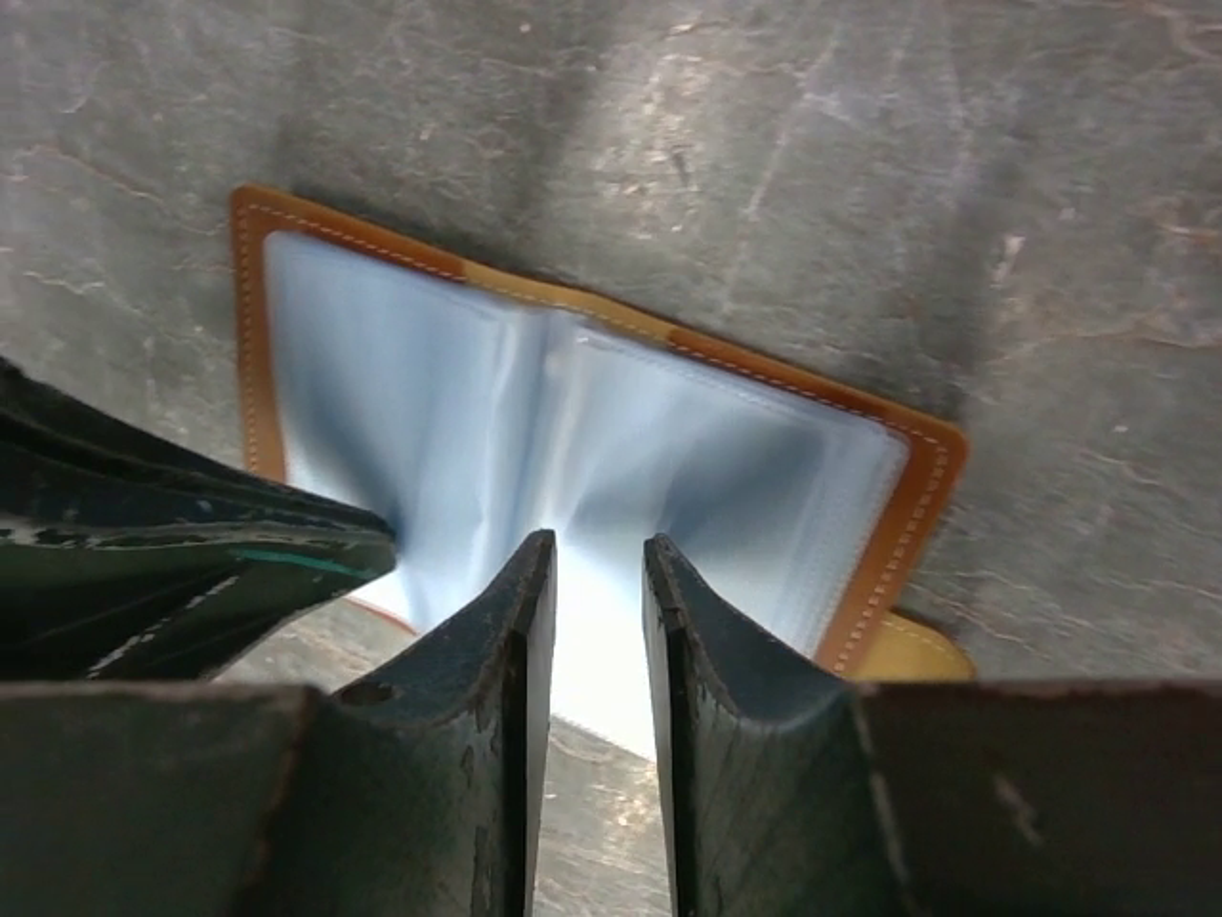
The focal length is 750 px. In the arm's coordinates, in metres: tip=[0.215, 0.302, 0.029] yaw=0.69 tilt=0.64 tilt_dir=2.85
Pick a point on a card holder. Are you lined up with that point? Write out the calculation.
Card holder: pixel (461, 400)
Spot straight below the gripper: (617, 526)
Offset right in the image ≈ -0.036 m
Offset up in the image ≈ 0.024 m
Image right, in the arm's axes = (cos(yaw), sin(yaw)) = (cos(0.69), sin(0.69)) = (0.771, 0.637)
Image up, in the arm's axes = (-sin(yaw), cos(yaw)) = (-0.637, 0.771)
Move = offset right · image right + offset up · image up = -0.036 · (0.771, 0.637) + 0.024 · (-0.637, 0.771) = (-0.043, -0.004) m
Target = tip + move = (0.215, 0.302) + (-0.043, -0.004) = (0.172, 0.298) m
Length of the move = √((-0.043)² + (-0.004)²) = 0.043 m
Lined up (within 0.02 m)? 0.043 ≥ 0.02, so no
